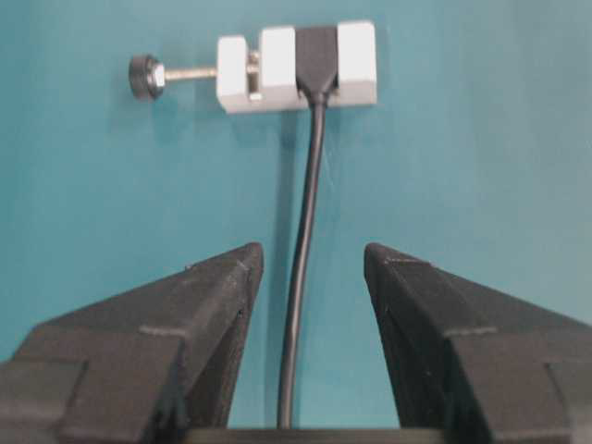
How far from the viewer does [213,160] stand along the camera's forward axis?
262 mm

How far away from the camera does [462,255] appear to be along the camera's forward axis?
0.235 m

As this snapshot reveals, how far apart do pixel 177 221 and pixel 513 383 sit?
0.201 m

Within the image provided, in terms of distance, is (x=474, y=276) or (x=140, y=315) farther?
(x=474, y=276)

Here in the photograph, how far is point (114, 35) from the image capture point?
28.8cm

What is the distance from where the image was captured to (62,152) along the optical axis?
0.897ft

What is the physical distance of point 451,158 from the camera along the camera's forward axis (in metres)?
0.247

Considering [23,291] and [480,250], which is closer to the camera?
[480,250]

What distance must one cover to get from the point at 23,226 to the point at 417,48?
195 millimetres

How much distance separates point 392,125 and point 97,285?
14.5cm

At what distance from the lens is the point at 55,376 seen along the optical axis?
70 millimetres

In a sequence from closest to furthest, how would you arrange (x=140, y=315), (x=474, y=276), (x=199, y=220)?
(x=140, y=315) → (x=474, y=276) → (x=199, y=220)

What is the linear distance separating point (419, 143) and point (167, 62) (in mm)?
124

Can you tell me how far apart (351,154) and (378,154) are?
0.012m

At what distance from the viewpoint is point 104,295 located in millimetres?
251

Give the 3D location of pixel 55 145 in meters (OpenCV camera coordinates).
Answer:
(-0.107, -0.034, 0.275)

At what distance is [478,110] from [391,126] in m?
0.037

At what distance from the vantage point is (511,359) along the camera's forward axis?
0.244 feet

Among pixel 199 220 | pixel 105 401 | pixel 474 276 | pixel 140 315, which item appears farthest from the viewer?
pixel 199 220

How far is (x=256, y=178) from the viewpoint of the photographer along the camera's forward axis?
25.6 cm

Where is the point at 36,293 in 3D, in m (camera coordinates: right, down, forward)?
(-0.108, 0.032, 0.256)

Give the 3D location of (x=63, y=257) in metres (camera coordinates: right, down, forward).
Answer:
(-0.098, 0.017, 0.259)

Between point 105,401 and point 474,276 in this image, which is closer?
point 105,401
